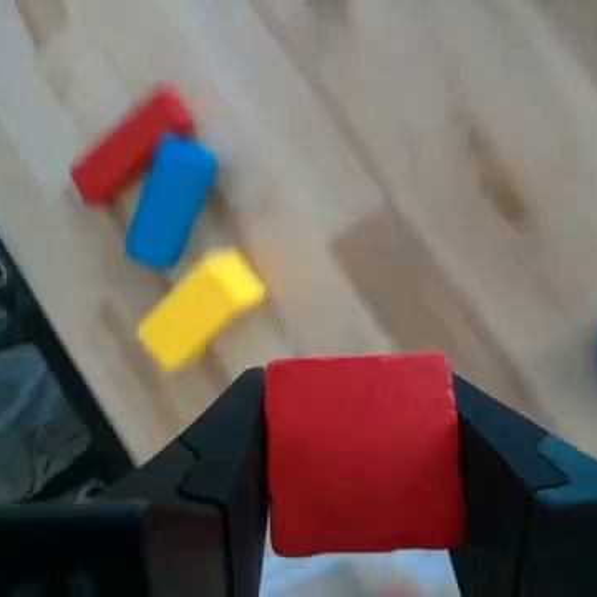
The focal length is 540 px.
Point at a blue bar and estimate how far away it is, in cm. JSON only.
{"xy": [169, 201], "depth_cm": 26.5}
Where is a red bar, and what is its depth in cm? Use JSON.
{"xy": [131, 141], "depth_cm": 28.1}
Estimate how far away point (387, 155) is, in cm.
25.1
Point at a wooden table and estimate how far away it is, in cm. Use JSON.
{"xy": [451, 183], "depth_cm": 24.3}
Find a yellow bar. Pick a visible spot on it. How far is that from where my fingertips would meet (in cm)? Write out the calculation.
Where the fingertips would meet: at (346, 392), depth ≈ 10.9 cm
Yellow bar: at (198, 310), depth ≈ 26.5 cm
Forward = object depth − fingertip depth = 26.5 − 10.9 = 15.6 cm
Right of the fingertips ≈ -5.8 cm
Down from the fingertips ≈ -1.3 cm
Total distance = √(forward² + right² + down²) = √(15.6² + (-5.8)² + (-1.3)²) = 16.7 cm
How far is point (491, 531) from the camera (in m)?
0.071
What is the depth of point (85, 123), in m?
0.307
